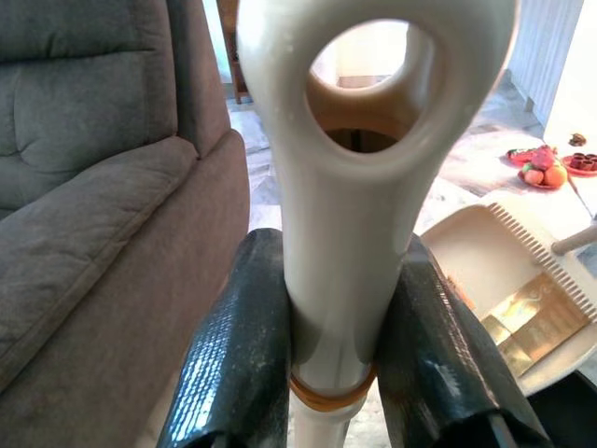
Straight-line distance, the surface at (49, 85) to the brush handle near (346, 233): 96.9 cm.
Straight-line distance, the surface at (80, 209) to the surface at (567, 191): 159.3 cm.
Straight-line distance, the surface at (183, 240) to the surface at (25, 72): 50.0 cm.
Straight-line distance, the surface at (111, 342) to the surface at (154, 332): 11.8 cm.
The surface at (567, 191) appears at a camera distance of 143.5 cm.
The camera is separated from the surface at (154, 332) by 71.8 cm.
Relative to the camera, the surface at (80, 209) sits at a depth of 61.9 cm.
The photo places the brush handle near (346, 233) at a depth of 5.8 cm.
